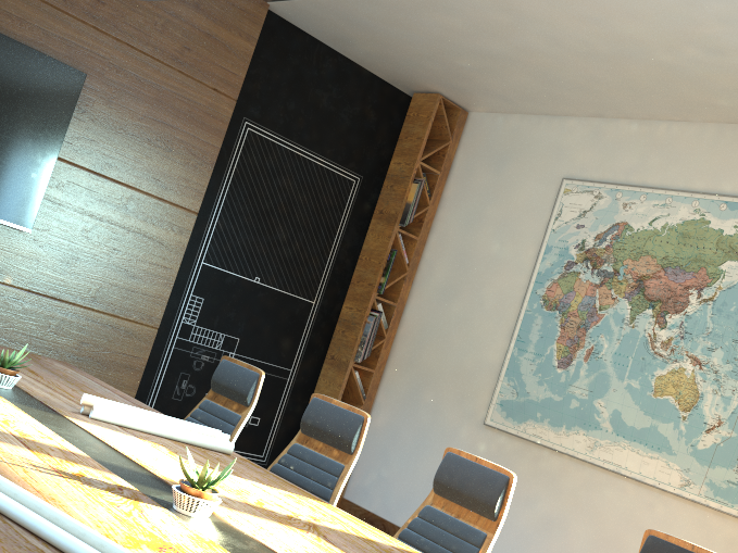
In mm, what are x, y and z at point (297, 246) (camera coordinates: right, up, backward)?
(-614, 260, -8246)

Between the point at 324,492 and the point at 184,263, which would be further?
the point at 184,263

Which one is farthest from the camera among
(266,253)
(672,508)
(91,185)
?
(266,253)

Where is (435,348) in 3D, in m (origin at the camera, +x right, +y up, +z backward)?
(0.56, -0.61, -8.18)

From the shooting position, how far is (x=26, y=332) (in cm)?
669

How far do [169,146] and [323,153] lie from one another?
1551mm

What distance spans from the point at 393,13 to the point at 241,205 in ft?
6.60

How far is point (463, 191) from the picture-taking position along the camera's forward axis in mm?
8466

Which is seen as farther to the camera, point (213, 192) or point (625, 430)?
point (213, 192)

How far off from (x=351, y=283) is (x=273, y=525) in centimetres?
559

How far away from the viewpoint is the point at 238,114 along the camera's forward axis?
7656 millimetres

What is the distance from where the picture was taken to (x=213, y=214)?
25.1 feet

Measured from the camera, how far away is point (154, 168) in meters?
7.14

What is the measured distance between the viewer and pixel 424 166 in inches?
332

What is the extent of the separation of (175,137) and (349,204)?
1895mm

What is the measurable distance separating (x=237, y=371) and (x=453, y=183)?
397cm

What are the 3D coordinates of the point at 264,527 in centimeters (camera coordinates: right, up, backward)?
(-31, -75, -285)

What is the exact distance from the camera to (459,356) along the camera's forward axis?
7.96m

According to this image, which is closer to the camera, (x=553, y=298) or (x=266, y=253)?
(x=553, y=298)

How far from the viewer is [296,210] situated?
8176 millimetres

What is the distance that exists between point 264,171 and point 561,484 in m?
3.40

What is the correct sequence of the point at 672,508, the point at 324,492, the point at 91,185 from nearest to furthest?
the point at 324,492 < the point at 672,508 < the point at 91,185

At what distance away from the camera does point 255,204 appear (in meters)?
7.90
